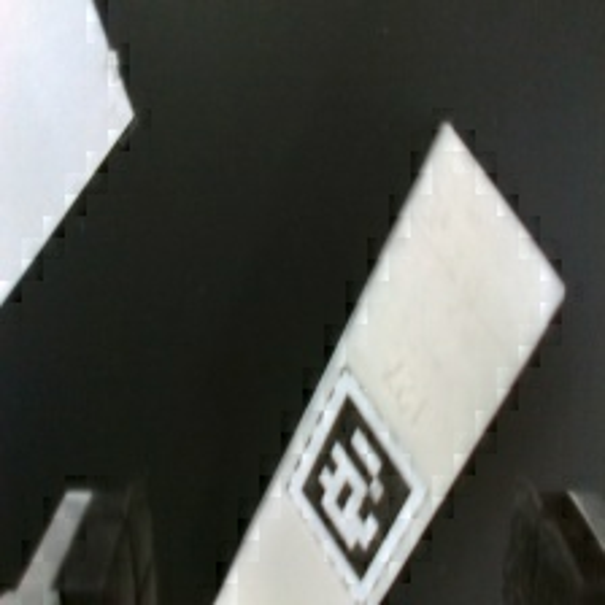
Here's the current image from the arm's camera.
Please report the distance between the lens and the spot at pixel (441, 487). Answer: Somewhere near 0.099 meters.
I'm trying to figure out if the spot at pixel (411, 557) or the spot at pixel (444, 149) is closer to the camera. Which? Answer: The spot at pixel (444, 149) sits closer.
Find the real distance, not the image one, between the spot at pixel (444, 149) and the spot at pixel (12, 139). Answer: Best guess: 0.154 meters.
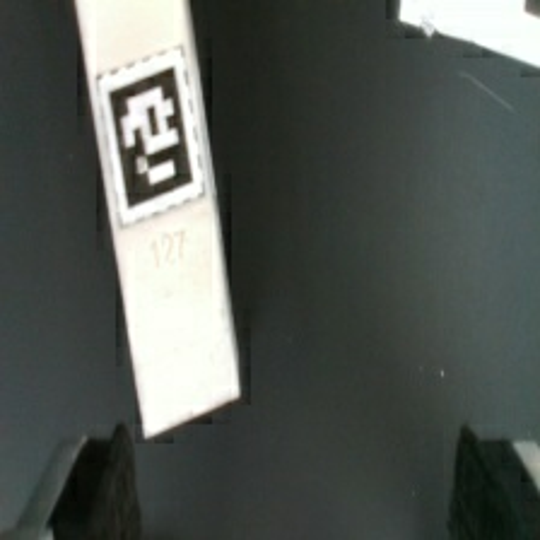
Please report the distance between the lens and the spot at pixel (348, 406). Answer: Somewhere near 0.157 meters.
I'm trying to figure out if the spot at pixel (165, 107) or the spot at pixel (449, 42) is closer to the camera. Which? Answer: The spot at pixel (165, 107) sits closer.
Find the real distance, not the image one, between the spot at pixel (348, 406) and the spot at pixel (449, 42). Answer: Best guess: 0.092 meters.
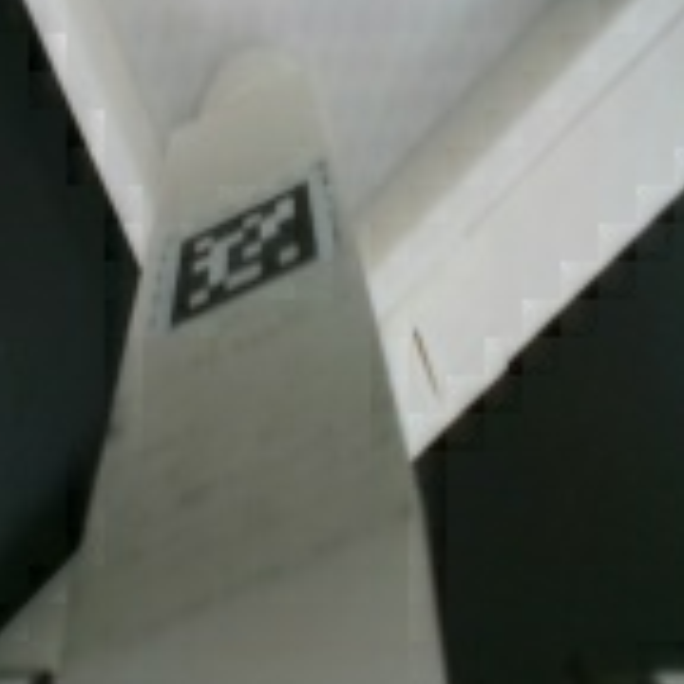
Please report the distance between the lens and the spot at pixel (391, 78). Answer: Somewhere near 0.181 meters.
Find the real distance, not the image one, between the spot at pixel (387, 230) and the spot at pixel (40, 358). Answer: Best guess: 0.090 meters.
